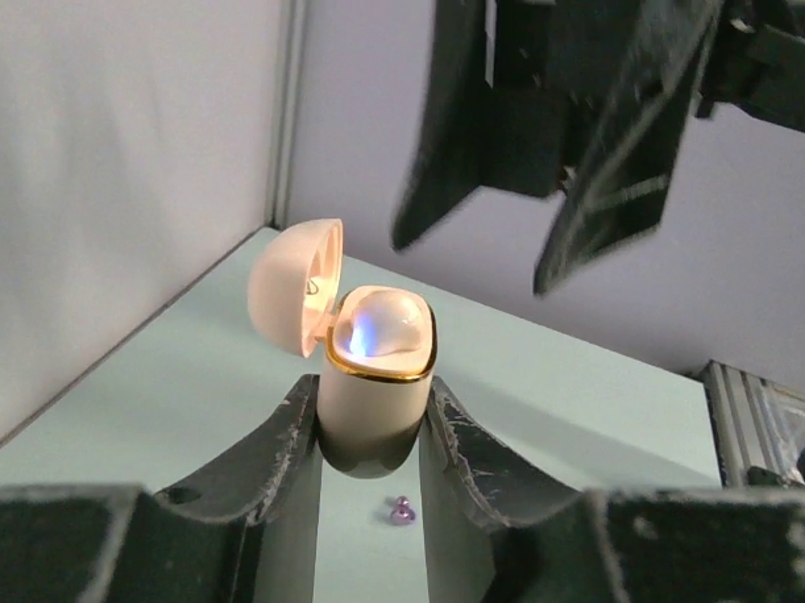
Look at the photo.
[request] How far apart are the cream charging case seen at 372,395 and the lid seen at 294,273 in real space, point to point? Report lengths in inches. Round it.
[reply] 1 in
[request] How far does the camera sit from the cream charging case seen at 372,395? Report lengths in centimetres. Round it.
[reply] 11 cm
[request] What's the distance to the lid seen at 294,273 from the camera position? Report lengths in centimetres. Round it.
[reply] 11 cm
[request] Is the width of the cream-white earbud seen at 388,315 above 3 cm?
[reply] no
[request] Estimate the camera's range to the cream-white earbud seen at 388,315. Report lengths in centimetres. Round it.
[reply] 11 cm
